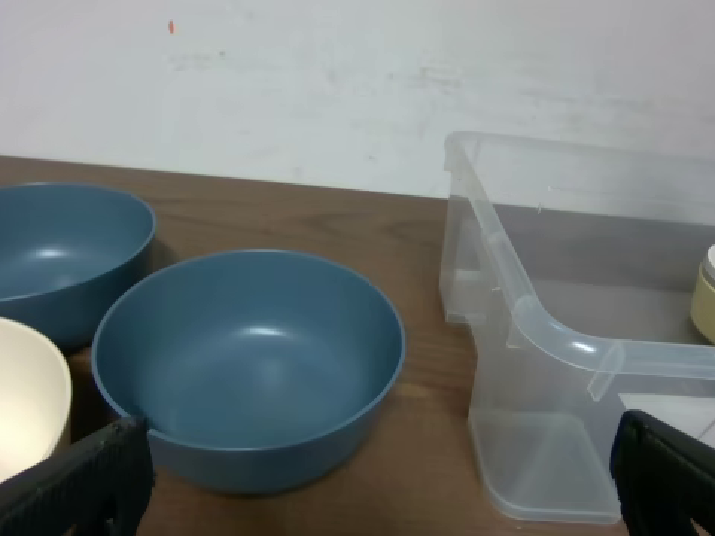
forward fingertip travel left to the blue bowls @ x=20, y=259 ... 11.1 in.
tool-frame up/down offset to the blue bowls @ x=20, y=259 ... 3.6 in down.
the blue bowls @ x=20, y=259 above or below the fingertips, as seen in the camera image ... Above.
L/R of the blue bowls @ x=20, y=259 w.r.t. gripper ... Left.
